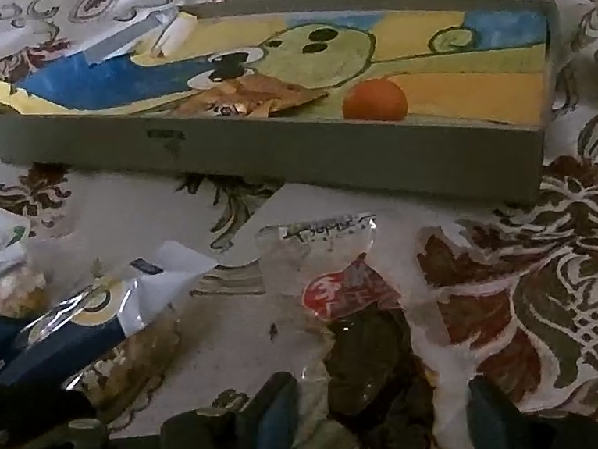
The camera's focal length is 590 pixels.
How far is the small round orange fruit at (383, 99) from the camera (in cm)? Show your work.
True size: about 3.3 cm
Edges: (344, 98), (407, 100)
Size in the image = sqrt((407 - 344)^2 + (100 - 98)^2) = 63 px
Distance = focal length * true size / size in the image = 590 * 3.3 / 63 = 30.9 cm
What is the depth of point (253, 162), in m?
0.28
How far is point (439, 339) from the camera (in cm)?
20.4
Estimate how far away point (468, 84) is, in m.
0.37
